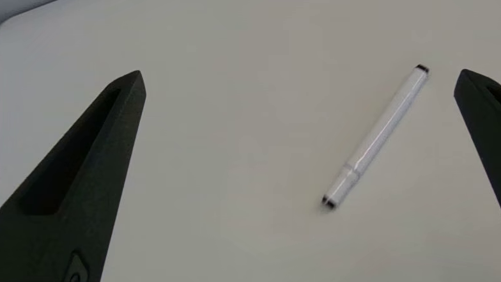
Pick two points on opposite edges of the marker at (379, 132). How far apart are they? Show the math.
Actual size ≈ 15.8 cm
Opposite edges: (327, 206), (427, 67)
Size in the image = √((427 - 327)² + (206 - 67)²) = 171 px
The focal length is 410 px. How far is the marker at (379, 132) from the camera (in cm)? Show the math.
Distance = focal length × actual size / size in the image = 410 × 15.8 / 171 = 37.9 cm
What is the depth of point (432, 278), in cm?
31.8
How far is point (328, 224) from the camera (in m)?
0.35
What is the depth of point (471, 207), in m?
0.33
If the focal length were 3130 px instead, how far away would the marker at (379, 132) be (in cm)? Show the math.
Distance = focal length × actual size / size in the image = 3130 × 15.8 / 171 = 289.2 cm
